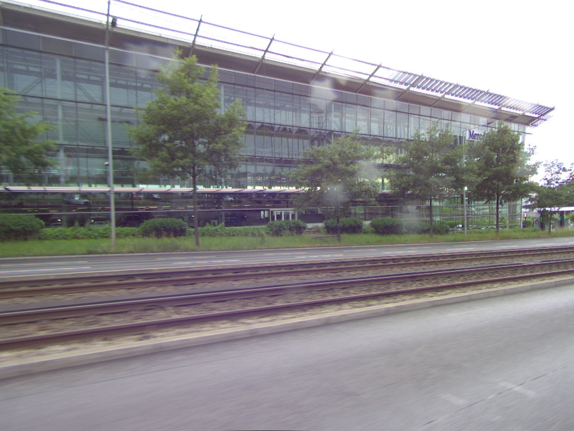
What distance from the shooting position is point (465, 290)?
23.4 feet

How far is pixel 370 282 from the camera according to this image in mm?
9170

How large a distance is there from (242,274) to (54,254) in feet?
42.2

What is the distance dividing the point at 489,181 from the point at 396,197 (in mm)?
11447

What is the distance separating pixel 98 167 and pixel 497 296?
107 feet

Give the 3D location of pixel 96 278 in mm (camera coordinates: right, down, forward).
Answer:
(-4900, 1568, 8836)

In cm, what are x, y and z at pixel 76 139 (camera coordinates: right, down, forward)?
(-1850, -642, 3016)

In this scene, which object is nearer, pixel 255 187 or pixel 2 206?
pixel 2 206

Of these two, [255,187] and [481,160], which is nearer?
[255,187]

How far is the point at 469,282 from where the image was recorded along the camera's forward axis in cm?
885

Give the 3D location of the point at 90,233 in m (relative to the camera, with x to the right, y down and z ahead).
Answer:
(-14.14, 1.29, 24.75)

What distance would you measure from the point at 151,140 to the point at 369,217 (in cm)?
2723

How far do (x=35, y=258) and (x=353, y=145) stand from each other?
72.5ft

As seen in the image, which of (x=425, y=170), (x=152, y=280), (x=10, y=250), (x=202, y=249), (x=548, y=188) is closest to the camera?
(x=152, y=280)

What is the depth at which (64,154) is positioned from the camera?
29.7 metres

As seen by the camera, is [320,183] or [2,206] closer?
[320,183]

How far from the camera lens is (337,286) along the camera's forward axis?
8.48m

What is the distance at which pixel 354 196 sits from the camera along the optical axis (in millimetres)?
29126

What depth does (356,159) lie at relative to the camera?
94.1 feet

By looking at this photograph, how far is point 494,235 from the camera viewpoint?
40.2 m

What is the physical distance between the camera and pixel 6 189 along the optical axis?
27.8 m

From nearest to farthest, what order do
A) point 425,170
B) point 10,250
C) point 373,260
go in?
1. point 373,260
2. point 10,250
3. point 425,170

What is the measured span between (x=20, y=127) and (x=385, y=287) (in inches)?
748
